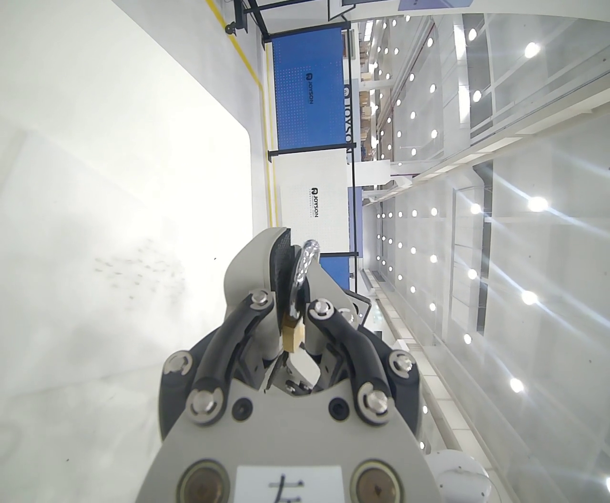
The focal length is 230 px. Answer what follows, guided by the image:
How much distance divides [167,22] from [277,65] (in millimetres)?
2088

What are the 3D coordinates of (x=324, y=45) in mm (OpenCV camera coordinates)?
(340, -2549, 2699)

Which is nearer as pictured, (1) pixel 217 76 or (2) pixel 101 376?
(2) pixel 101 376

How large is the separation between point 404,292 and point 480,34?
616.7 cm

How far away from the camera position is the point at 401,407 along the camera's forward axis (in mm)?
66

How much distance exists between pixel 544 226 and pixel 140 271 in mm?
5129

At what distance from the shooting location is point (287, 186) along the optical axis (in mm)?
3116

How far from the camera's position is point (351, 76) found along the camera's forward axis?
2.757m

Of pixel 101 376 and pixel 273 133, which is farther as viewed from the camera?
pixel 273 133

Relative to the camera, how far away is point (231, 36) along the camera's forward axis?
75.11 inches

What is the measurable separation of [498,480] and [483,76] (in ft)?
25.791

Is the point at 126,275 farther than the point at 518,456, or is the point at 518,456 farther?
the point at 518,456

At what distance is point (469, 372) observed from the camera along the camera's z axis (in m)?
4.934

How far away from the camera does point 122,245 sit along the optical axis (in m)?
0.249

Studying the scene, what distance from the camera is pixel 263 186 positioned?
288.0 centimetres

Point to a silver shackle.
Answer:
(306, 259)

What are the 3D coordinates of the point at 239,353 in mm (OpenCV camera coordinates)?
(-21, 38, 83)

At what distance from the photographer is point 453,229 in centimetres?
511.8
